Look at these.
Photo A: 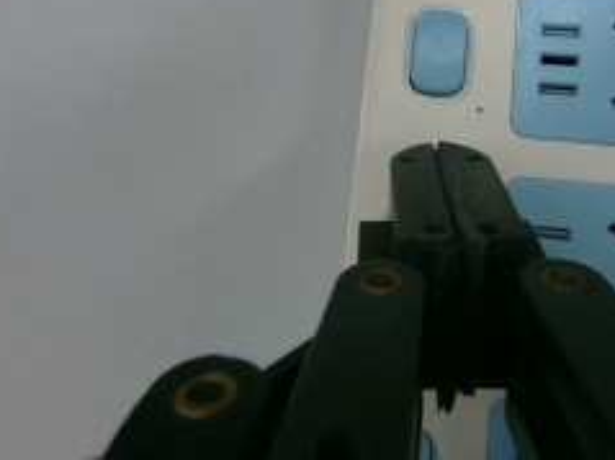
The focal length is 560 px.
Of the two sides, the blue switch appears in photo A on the right.
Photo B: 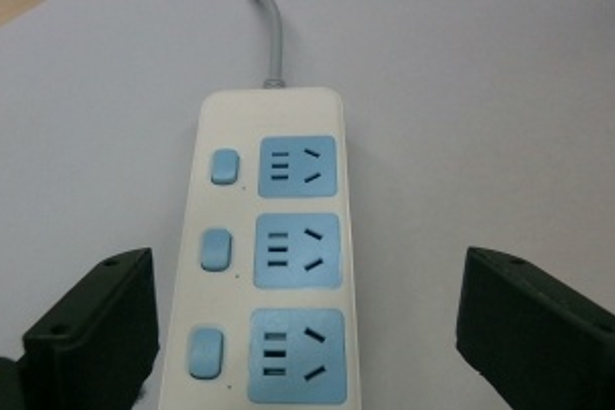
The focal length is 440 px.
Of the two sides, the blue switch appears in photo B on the left.
